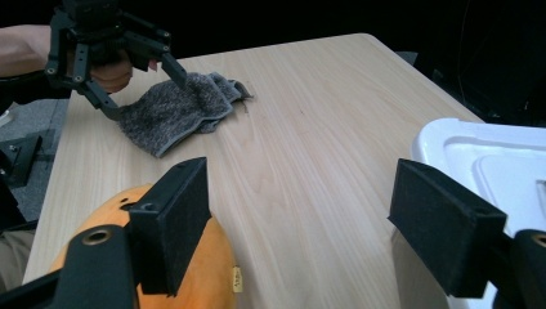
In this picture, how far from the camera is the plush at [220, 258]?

205 millimetres

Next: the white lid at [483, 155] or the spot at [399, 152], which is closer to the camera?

the white lid at [483, 155]

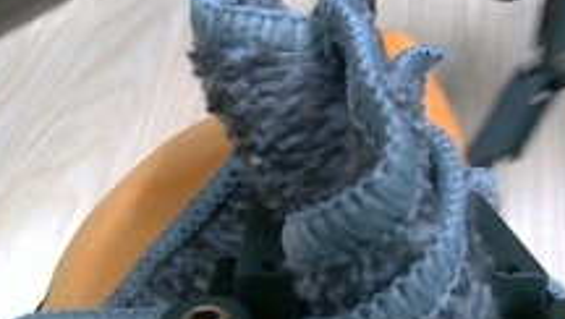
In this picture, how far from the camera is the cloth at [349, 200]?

70 millimetres

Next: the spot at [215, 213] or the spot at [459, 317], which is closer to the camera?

the spot at [459, 317]

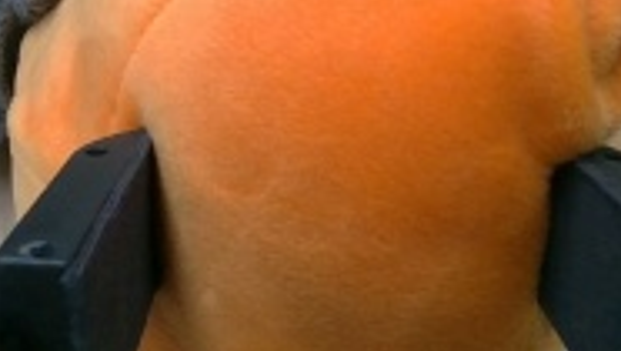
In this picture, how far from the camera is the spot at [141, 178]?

86 millimetres

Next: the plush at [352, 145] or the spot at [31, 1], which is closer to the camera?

the plush at [352, 145]

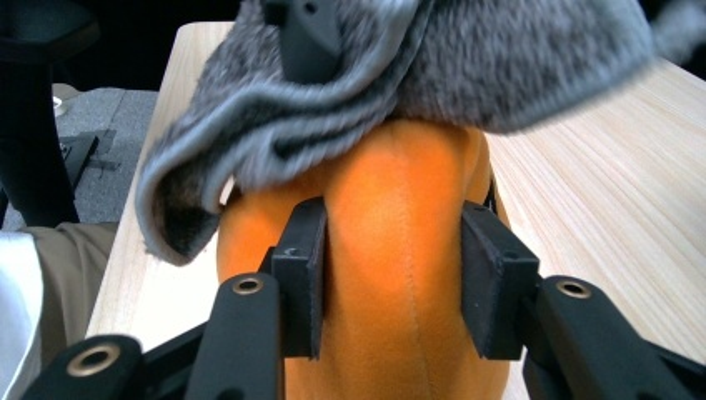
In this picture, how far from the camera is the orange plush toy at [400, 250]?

81 millimetres

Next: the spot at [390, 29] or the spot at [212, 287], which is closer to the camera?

the spot at [390, 29]

